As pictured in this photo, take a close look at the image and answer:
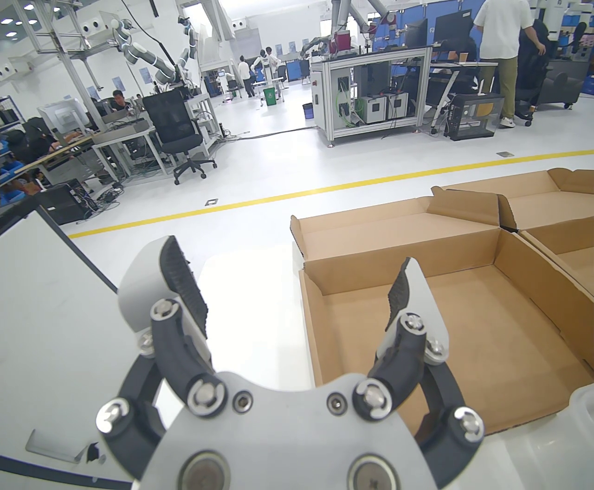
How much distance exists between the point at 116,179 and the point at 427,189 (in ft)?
14.006

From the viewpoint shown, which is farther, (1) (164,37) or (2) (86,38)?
(1) (164,37)

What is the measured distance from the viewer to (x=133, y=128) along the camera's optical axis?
9.774ft

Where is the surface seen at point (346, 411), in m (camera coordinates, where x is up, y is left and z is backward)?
(-0.044, -0.016, -0.059)

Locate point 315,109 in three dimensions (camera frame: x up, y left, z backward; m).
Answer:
(2.005, -0.383, -3.163)

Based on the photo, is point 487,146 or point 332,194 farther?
point 487,146

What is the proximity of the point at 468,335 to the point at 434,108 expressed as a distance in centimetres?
378.2

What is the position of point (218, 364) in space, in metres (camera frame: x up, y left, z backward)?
(-0.166, 0.101, -0.311)

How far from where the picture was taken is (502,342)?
0.258 metres

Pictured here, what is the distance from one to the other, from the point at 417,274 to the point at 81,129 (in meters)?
5.052

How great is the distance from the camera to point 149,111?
275.6 centimetres

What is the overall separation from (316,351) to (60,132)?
4866 mm

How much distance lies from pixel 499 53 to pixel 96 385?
388.6 centimetres

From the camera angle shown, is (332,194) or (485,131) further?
(485,131)

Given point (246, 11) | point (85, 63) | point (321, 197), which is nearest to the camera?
point (321, 197)

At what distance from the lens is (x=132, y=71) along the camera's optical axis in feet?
12.085

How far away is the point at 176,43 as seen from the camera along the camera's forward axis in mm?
3810

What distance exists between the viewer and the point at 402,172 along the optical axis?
2.174 metres

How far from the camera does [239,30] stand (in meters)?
5.279

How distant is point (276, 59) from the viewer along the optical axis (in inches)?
212.77

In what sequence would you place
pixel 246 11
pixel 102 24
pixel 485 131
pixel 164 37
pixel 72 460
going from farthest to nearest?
1. pixel 246 11
2. pixel 164 37
3. pixel 102 24
4. pixel 485 131
5. pixel 72 460

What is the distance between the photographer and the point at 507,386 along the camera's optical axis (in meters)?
0.223

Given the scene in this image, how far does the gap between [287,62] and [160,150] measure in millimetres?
4320
